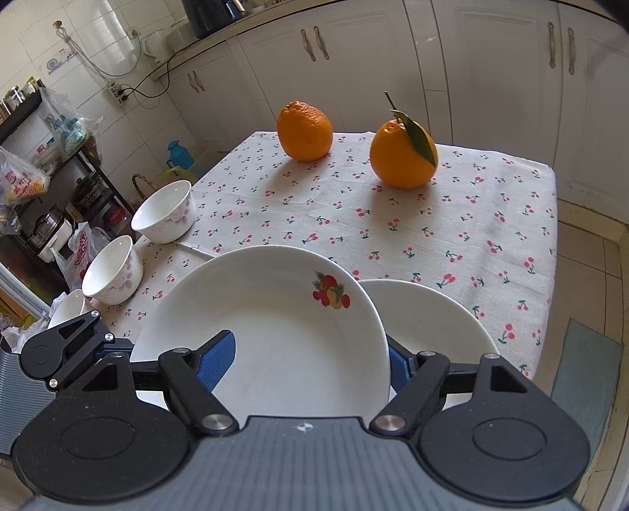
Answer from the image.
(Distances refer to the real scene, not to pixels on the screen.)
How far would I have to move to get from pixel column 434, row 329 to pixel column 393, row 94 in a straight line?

979 millimeters.

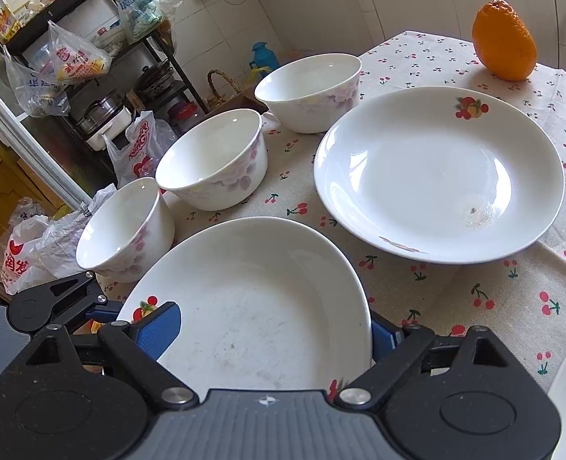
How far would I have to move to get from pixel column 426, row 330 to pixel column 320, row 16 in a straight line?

1594 millimeters.

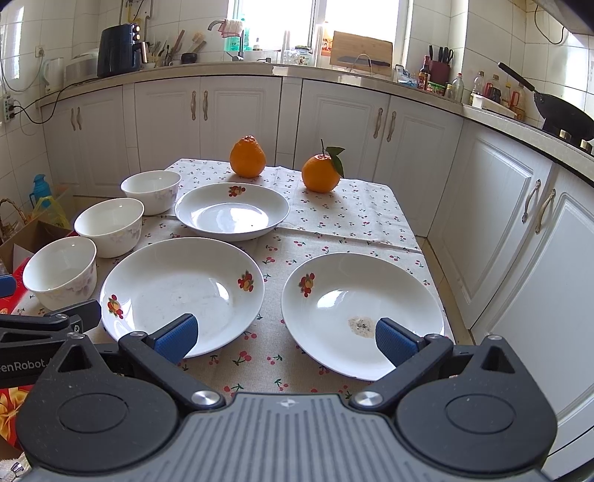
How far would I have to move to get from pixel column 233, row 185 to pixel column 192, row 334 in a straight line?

417 millimeters.

